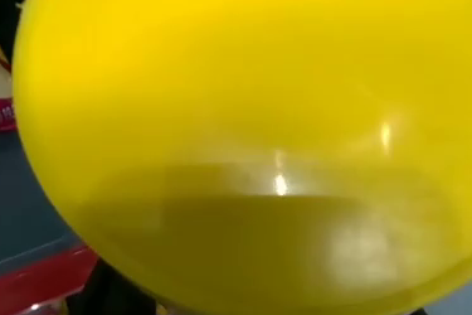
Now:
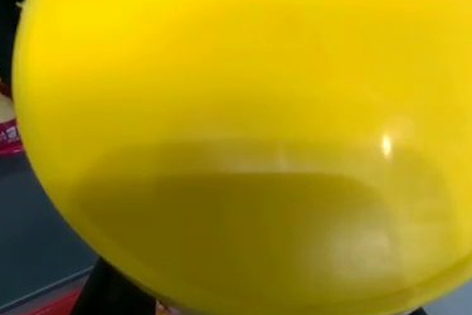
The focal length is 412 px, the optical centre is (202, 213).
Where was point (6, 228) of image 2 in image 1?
[7, 194]
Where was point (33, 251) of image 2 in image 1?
[31, 213]
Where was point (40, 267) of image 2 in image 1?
[37, 228]
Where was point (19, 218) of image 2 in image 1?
[20, 185]
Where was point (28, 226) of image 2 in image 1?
[28, 192]
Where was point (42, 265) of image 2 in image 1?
[39, 226]
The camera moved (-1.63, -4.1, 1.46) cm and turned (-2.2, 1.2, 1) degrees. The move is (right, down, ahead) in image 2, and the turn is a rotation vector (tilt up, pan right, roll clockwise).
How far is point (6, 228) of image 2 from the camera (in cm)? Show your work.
Same point in image 1: (7, 194)
Lens distortion: small
Corrected for the turn = (7, 194) rotated by (2.2, -1.2, -1) degrees = (-5, 181)
Parallax in y = 181 − 228 = -47 px
Pixels from centre = 181 − 213 = -32 px
Depth = (focal length × move down − pixels from centre × move ahead) ÷ parallax = (412 × (-4.1) − (-32) × 1.46) ÷ (-47) = (-1689.2 − (-46.72)) ÷ (-47) = -1642.48 ÷ (-47) = 34.9 cm
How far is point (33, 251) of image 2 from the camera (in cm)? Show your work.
Same point in image 1: (31, 213)
Lens distortion: small
Corrected for the turn = (31, 213) rotated by (2.2, -1.2, -1) degrees = (21, 200)
Parallax in y = 200 − 251 = -51 px
Pixels from centre = 200 − 213 = -13 px
Depth = (focal length × move down − pixels from centre × move ahead) ÷ parallax = (412 × (-4.1) − (-13) × 1.46) ÷ (-51) = (-1689.2 − (-18.98)) ÷ (-51) = -1670.22 ÷ (-51) = 32.7 cm
